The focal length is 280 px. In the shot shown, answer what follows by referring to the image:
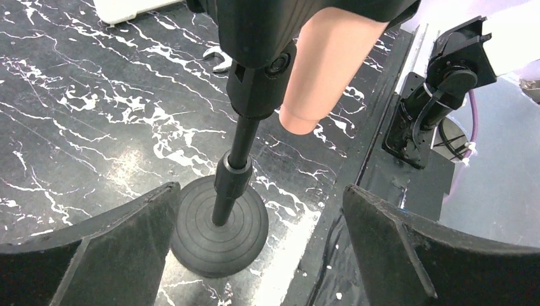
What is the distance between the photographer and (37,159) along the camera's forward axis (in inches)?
11.58

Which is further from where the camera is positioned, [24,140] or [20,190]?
[24,140]

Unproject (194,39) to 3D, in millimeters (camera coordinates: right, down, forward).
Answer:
(-111, -183, 432)

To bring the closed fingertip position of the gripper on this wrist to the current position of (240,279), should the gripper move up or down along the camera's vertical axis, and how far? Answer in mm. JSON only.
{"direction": "down", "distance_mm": 110}

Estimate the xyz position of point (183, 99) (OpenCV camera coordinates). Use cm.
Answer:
(-11.1, -7.7, 37.4)

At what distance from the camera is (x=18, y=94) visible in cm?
32.5

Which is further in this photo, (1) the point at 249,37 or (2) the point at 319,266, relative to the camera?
(2) the point at 319,266

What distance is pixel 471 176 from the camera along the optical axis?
1.390 feet

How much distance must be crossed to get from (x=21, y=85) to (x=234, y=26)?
39.4cm

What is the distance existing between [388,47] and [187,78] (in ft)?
1.312

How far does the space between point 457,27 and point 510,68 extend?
0.086 meters

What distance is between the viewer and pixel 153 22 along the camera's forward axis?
43.1cm

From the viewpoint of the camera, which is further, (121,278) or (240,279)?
(240,279)

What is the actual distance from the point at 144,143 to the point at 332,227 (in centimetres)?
25.0

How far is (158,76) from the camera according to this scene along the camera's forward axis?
38.3 cm

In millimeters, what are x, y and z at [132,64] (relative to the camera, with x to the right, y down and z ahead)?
(-185, -128, 383)

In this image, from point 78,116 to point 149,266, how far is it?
29.5cm

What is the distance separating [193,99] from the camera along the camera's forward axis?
37.8 cm

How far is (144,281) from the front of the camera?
4.17 inches

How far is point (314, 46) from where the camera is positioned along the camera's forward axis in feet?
0.378

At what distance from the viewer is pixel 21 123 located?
30.9 centimetres

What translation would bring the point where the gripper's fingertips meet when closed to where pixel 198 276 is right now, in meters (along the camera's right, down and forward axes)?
(-0.064, 0.104, 0.126)

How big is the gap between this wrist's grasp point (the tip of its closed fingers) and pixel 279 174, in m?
0.203

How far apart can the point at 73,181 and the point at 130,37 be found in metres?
0.233

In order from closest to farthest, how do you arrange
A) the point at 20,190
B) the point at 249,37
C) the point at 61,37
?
the point at 249,37
the point at 20,190
the point at 61,37

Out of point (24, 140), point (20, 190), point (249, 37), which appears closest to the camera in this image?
point (249, 37)

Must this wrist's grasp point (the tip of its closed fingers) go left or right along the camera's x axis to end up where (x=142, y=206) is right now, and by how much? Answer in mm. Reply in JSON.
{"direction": "left", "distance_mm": 44}
